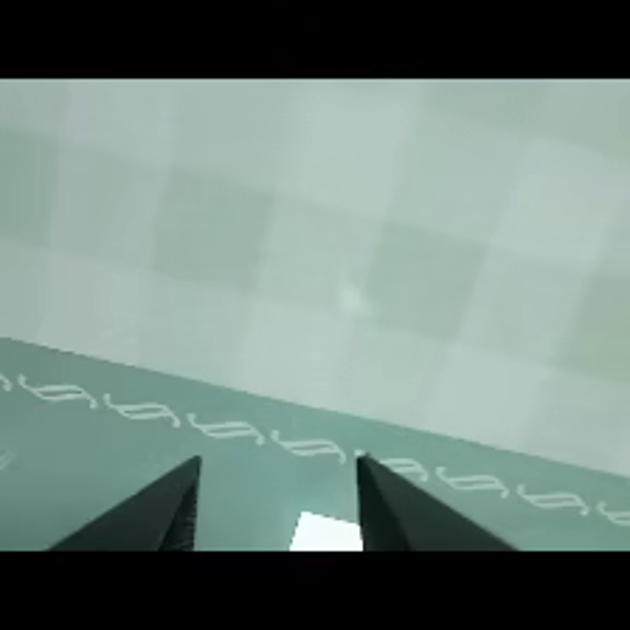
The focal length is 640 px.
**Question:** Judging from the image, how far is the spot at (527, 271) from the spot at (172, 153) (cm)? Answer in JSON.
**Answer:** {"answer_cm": 13.6}

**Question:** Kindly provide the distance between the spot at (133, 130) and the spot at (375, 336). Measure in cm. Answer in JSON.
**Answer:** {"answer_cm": 11.6}

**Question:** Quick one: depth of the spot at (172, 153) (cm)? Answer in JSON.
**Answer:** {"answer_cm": 22.9}

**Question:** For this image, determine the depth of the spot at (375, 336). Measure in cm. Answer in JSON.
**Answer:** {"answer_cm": 25.0}

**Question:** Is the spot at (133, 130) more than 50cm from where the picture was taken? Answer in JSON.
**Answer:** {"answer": false}

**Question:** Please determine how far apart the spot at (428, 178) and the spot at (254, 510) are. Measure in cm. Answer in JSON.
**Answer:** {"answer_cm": 15.4}

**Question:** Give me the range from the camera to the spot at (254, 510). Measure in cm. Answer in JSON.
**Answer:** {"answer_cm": 28.0}

